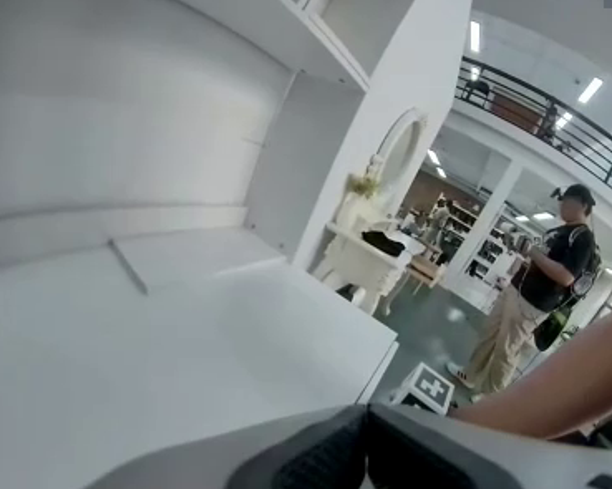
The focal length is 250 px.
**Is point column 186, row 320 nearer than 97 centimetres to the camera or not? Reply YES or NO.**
YES

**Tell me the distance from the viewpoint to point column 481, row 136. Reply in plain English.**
Measured from the camera, point column 481, row 136 is 319.8 centimetres away.

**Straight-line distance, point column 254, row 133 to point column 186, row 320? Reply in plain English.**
The estimated distance from point column 186, row 320 to point column 254, row 133 is 53.1 centimetres.

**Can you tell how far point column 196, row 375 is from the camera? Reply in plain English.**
The estimated depth of point column 196, row 375 from the camera is 32.4 centimetres.

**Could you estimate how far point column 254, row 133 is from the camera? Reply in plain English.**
Point column 254, row 133 sits 70.9 centimetres from the camera.

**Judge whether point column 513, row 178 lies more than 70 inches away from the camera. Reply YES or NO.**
YES

